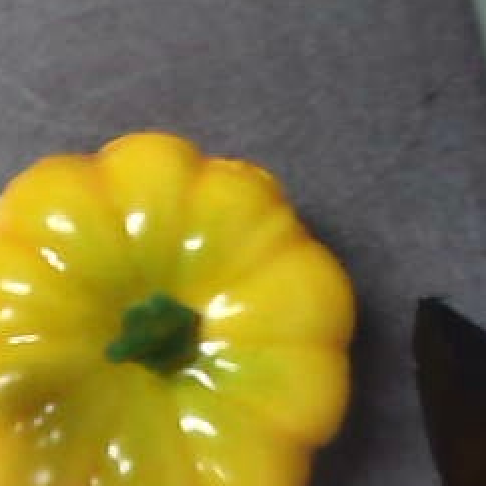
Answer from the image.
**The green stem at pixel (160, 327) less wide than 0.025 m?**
yes

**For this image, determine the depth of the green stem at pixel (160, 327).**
roughly 0.153 m

